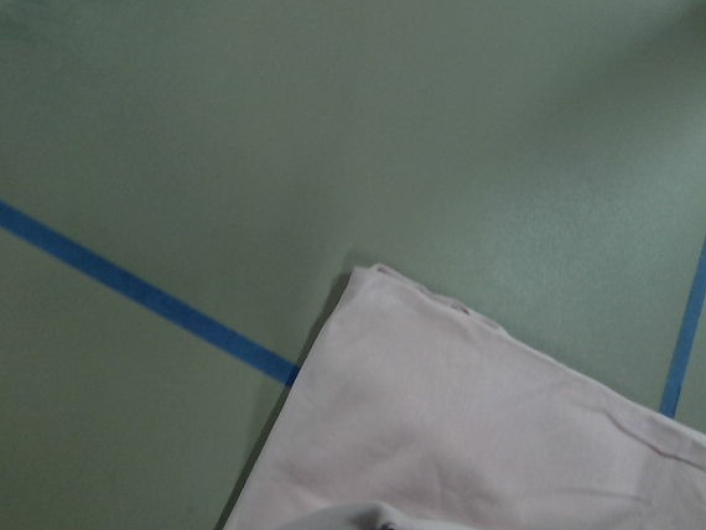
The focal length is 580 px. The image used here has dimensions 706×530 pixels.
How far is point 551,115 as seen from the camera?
0.338 m

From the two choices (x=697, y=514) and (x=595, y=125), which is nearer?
(x=697, y=514)

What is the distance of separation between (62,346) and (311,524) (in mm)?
128

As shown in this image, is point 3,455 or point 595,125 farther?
point 595,125

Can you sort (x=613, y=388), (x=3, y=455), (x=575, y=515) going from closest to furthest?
(x=3, y=455), (x=575, y=515), (x=613, y=388)

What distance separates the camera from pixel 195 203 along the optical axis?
27.5 cm

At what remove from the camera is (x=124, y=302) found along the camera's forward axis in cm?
25.7

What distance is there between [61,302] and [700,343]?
0.331 meters

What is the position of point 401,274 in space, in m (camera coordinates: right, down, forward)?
(0.025, 0.005, 0.290)

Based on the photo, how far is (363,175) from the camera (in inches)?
11.79

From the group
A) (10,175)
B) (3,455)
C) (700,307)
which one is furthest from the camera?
(700,307)

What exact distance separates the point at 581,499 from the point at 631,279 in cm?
12.2

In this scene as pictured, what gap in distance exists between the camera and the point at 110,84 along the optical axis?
0.280 metres

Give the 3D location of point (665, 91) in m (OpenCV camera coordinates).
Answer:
(0.199, -0.111, 0.363)

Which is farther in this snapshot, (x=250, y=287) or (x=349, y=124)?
(x=349, y=124)

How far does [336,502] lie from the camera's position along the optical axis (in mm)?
256

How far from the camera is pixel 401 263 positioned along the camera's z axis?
0.958 ft

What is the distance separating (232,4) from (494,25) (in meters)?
0.155

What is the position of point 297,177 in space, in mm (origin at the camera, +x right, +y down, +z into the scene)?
(-28, -44, 291)

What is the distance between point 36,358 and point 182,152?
0.113m

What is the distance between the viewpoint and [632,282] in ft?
1.055

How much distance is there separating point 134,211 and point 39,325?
6.4 centimetres

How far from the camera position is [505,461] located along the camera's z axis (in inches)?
10.94
